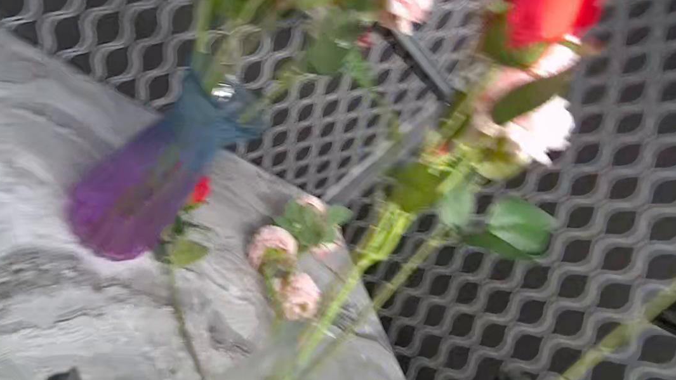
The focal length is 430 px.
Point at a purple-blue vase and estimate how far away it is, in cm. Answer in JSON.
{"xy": [129, 197], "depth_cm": 43.6}
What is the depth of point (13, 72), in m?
0.54
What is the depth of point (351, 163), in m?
1.06
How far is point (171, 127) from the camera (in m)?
0.42
